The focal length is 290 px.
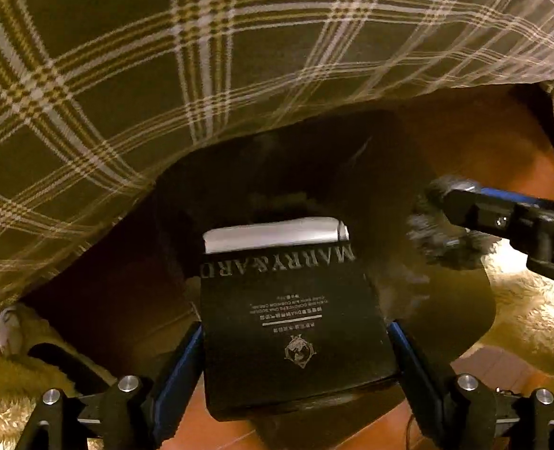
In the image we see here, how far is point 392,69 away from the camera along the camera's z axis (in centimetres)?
11.6

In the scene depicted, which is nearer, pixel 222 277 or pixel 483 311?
pixel 222 277

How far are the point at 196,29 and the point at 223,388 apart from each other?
10.6 cm

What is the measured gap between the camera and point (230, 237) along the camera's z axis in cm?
13.2

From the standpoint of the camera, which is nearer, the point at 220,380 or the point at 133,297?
the point at 220,380

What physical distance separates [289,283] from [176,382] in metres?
0.06

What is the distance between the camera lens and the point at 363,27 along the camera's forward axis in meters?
0.07

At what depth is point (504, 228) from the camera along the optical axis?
0.324 ft

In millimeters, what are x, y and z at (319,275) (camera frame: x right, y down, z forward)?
(18, 21, 119)

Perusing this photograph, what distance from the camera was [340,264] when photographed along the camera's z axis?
0.12m

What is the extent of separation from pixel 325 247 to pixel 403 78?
10.2 cm

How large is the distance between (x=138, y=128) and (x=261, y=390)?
0.09m

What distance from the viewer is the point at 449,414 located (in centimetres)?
5.6

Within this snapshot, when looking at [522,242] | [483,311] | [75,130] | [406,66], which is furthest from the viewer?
[483,311]

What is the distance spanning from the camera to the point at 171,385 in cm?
7.5

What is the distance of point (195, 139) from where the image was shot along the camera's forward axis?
0.360ft

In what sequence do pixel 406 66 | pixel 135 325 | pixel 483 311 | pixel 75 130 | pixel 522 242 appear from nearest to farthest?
pixel 75 130 < pixel 522 242 < pixel 406 66 < pixel 483 311 < pixel 135 325

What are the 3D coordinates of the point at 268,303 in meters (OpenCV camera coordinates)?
(-0.003, 0.030, 0.111)

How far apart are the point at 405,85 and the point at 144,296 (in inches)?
12.86

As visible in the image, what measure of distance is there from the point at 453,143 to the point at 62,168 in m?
0.62

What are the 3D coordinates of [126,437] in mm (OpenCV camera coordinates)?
(-38, 50, 50)

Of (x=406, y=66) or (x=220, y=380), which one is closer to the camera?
(x=220, y=380)

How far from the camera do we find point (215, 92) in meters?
0.08
